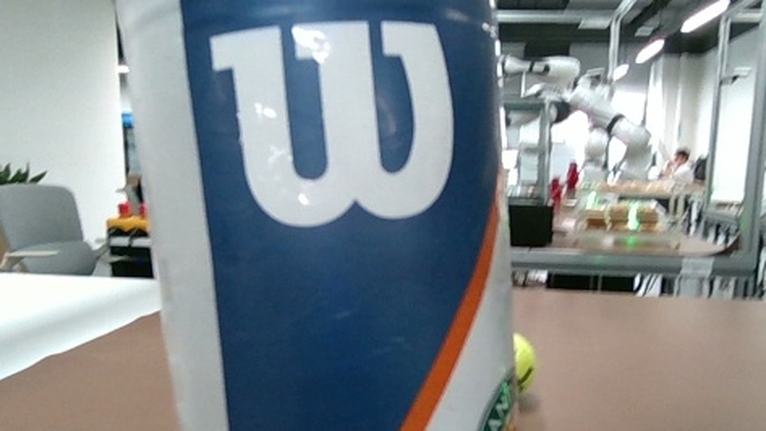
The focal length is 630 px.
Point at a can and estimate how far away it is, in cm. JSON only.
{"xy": [310, 36], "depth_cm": 8.8}
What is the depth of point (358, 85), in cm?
9.0
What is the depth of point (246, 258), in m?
0.093
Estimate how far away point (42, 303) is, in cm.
101.1
